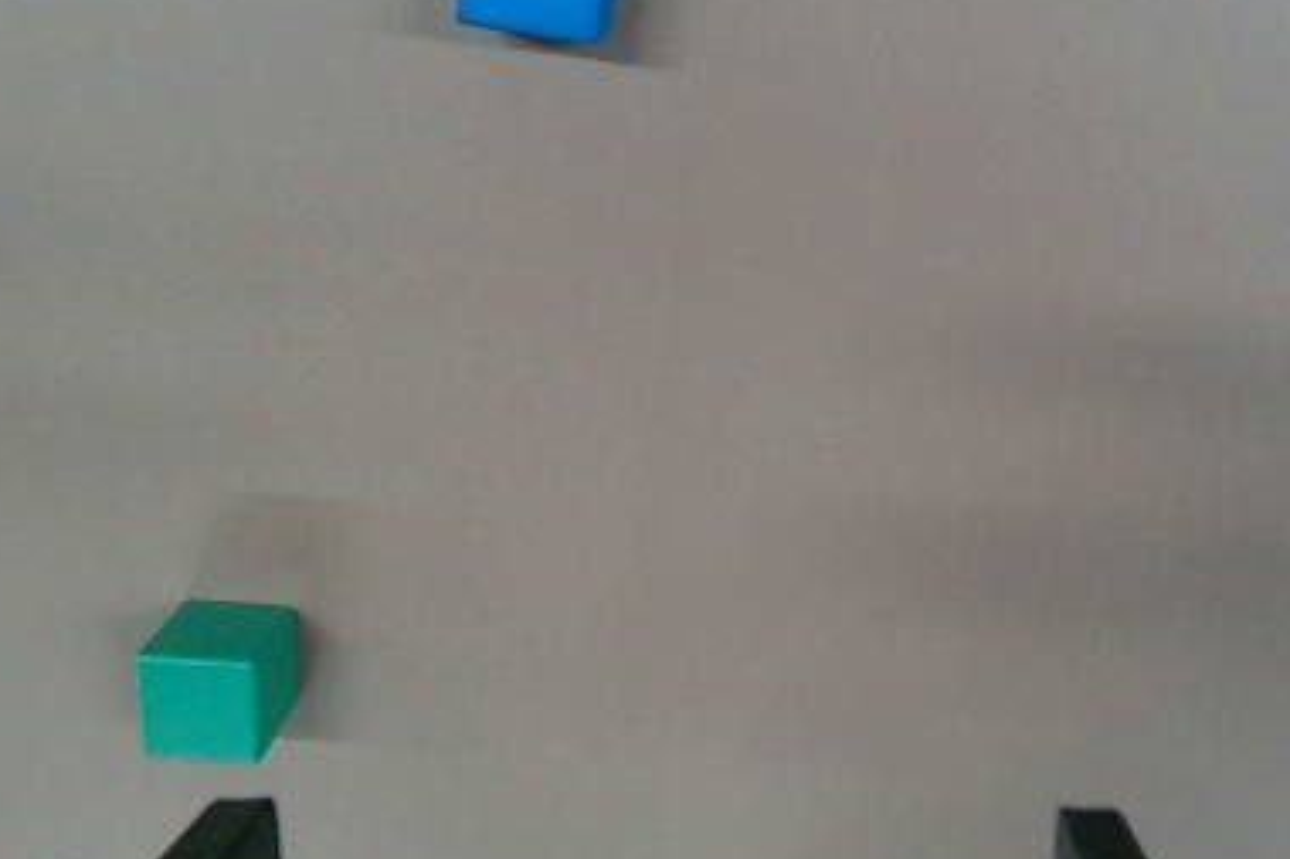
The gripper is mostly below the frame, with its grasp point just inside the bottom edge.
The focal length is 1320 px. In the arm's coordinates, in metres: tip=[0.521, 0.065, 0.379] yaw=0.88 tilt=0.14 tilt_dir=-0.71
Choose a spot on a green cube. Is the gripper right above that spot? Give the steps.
Green cube: pixel (218, 680)
Going straight down, the gripper lands at: (734, 267)
Offset right in the picture ≈ -0.214 m
Offset up in the picture ≈ -0.160 m
Picture right, in the arm's axes = (cos(yaw), sin(yaw)) = (cos(0.88), sin(0.88)) = (0.637, 0.771)
Picture up, in the arm's axes = (-sin(yaw), cos(yaw)) = (-0.771, 0.637)
Move = offset right * picture right + offset up * picture up = -0.214 * (0.637, 0.771) + (-0.160) * (-0.771, 0.637) = (-0.013, -0.267) m
Target = tip + move = (0.521, 0.065) + (-0.013, -0.267) = (0.508, -0.202) m
Distance to move = sqrt((-0.013)^2 + (-0.267)^2) = 0.267 m
Lined up (within 0.02 m)? 0.267 >= 0.02, so no
